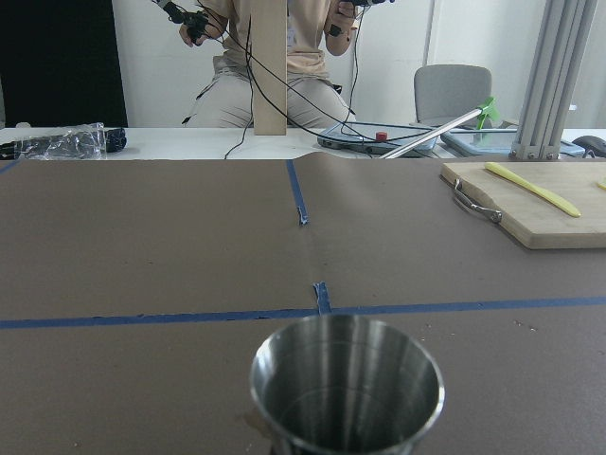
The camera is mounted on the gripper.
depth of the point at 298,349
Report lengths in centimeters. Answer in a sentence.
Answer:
The distance between the lens and the point at 298,349 is 14 centimeters.
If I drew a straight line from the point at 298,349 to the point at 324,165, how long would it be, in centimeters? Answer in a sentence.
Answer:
A string stretched from the point at 298,349 to the point at 324,165 would measure 54 centimeters.
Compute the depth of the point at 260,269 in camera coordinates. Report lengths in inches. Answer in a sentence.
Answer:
The point at 260,269 has a depth from the camera of 15 inches.
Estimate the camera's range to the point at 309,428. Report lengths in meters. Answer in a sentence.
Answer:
The point at 309,428 is at a depth of 0.15 meters.
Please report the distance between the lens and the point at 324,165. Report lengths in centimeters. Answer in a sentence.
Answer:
The camera sees the point at 324,165 at a depth of 66 centimeters.
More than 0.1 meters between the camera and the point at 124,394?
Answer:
Yes
